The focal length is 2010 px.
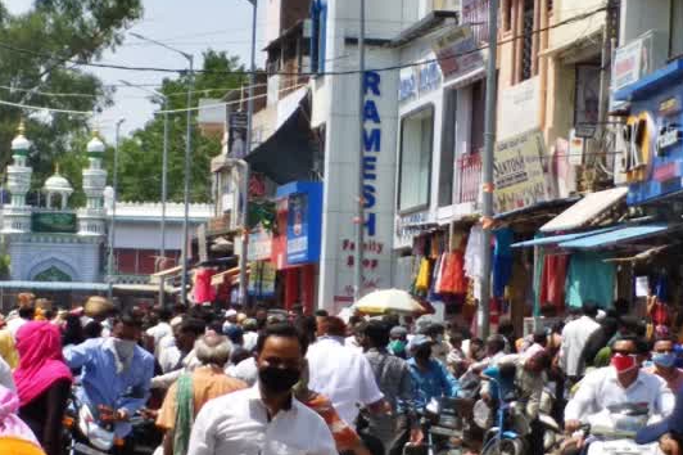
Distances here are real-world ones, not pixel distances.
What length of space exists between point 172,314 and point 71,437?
11.6m

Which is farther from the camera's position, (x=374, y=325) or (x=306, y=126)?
(x=306, y=126)

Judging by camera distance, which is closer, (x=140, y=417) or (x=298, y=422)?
(x=298, y=422)

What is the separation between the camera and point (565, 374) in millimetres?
21665

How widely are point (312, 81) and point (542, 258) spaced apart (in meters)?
25.4

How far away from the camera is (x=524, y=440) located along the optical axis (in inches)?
802

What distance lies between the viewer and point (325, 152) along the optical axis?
50.2 m

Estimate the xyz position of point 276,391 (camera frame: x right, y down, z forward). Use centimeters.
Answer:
(-25, 63, 769)

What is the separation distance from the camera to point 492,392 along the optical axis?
21.0 m

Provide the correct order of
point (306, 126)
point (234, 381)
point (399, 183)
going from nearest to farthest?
1. point (234, 381)
2. point (399, 183)
3. point (306, 126)

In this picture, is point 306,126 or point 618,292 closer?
point 618,292

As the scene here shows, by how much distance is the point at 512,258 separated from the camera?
3209 centimetres

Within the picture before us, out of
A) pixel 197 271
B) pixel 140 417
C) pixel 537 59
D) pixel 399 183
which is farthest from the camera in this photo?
pixel 197 271

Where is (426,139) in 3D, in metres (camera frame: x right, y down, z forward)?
(1.79, -1.85, 42.31)

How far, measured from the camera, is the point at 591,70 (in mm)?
30553

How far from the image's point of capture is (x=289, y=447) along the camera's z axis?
770 centimetres

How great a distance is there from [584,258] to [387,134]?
20797 mm

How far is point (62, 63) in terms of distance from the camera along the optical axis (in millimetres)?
61360

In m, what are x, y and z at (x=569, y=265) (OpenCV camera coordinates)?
(3.03, 0.50, 26.80)

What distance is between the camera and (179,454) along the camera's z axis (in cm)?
1016

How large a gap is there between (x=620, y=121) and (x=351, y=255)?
75.4 ft

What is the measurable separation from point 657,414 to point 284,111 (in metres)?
43.8

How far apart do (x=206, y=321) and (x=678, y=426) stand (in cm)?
1436
